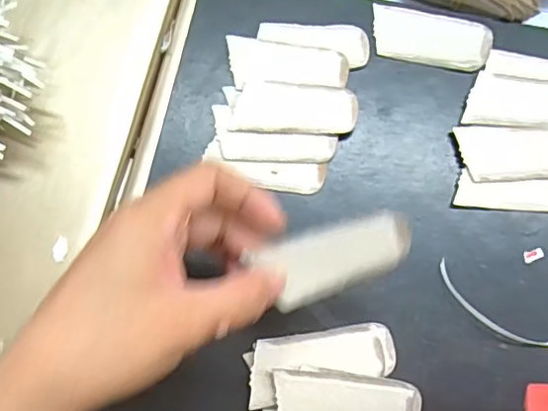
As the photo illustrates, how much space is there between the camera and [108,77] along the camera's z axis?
37.6cm

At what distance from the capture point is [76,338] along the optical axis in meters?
0.212

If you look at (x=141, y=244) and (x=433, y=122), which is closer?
(x=141, y=244)

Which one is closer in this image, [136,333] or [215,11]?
[136,333]

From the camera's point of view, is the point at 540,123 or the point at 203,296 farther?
the point at 540,123

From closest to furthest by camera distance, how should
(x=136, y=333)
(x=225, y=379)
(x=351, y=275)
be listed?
(x=136, y=333) → (x=351, y=275) → (x=225, y=379)

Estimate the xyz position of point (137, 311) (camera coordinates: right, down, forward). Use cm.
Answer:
(-5.1, 4.0, 21.8)

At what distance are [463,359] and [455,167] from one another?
0.108 meters

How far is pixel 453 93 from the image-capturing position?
1.142ft

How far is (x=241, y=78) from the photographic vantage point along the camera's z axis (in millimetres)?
346

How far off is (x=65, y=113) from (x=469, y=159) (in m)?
0.248

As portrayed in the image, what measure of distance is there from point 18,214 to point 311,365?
197 mm

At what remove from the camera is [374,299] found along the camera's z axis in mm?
326

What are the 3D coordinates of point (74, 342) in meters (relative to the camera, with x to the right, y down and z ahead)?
(-0.072, 0.050, 0.211)

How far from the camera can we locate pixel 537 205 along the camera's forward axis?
334mm

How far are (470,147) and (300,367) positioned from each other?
0.158 m

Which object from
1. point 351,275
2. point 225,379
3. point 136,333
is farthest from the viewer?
point 225,379

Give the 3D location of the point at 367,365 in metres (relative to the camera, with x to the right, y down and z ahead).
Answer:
(0.049, 0.084, 0.307)

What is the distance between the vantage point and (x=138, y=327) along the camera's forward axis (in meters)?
0.217

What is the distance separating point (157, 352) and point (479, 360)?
185 mm

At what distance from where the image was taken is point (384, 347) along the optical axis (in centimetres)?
31.2

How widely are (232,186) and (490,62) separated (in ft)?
0.632

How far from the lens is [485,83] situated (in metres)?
0.346
